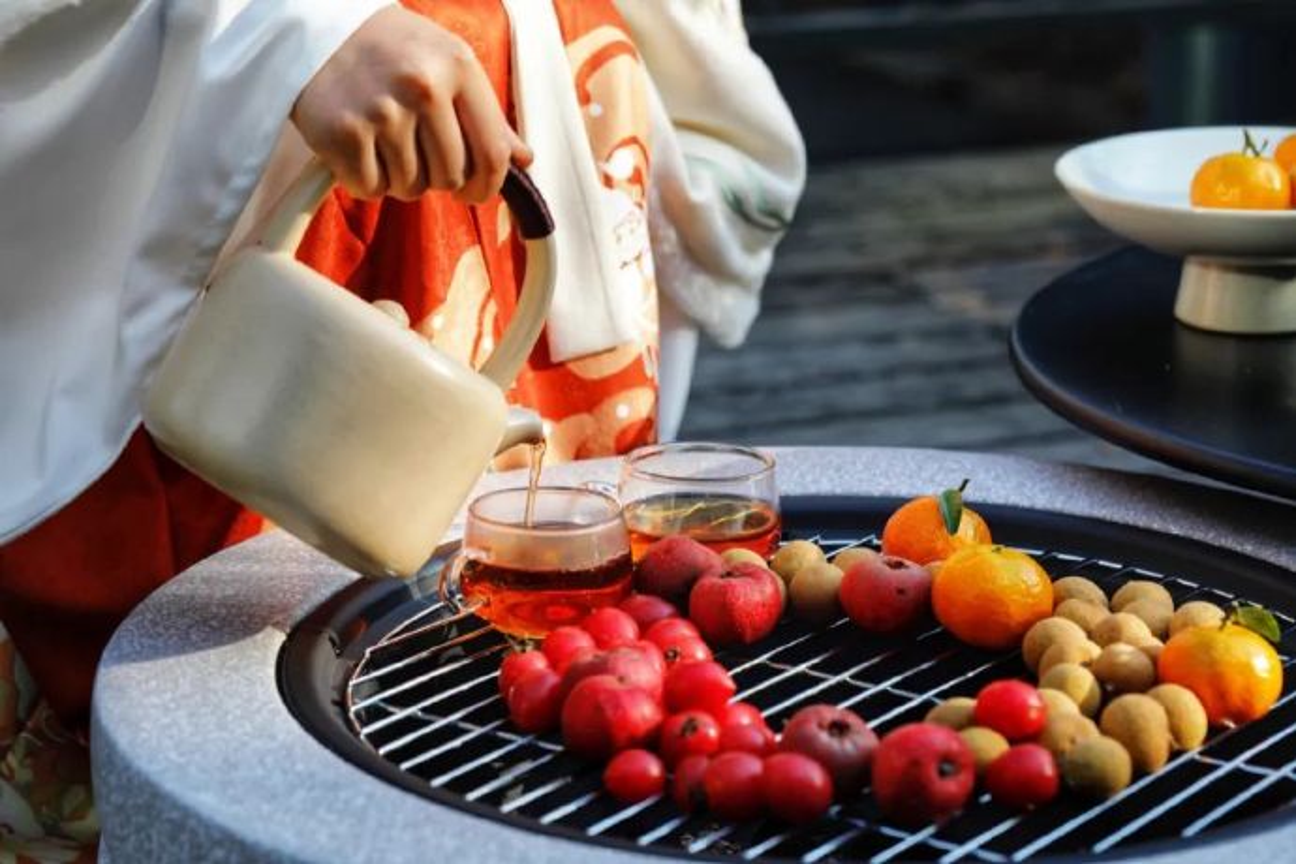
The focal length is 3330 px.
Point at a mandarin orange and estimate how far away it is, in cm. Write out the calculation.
Location: (990, 596)
Endpoints: (932, 594), (1052, 598)
Apparent size = sqrt((1052 - 932)^2 + (598 - 594)^2) = 120 px
True size: about 5.2 cm
Depth = focal length * true size / apparent size = 3330 * 5.2 / 120 = 144.3 cm
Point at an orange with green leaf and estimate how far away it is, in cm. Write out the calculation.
Location: (934, 528)
Endpoints: (883, 540), (983, 519)
Apparent size = sqrt((983 - 883)^2 + (540 - 519)^2) = 102 px
True size: about 4.7 cm
Depth = focal length * true size / apparent size = 3330 * 4.7 / 102 = 153.4 cm
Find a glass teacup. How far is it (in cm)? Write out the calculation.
Location: (541, 558)
Endpoints: (442, 583), (628, 538)
Apparent size = sqrt((628 - 442)^2 + (583 - 538)^2) = 191 px
True size: about 8.5 cm
Depth = focal length * true size / apparent size = 3330 * 8.5 / 191 = 148.2 cm
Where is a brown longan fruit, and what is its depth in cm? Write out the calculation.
Location: (1139, 729)
Endpoints: (1116, 697), (1163, 765)
Apparent size = sqrt((1163 - 1116)^2 + (765 - 697)^2) = 83 px
True size: about 3.3 cm
Depth = focal length * true size / apparent size = 3330 * 3.3 / 83 = 132.4 cm
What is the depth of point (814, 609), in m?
1.498
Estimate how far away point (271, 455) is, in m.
1.425
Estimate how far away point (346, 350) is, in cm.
142.5
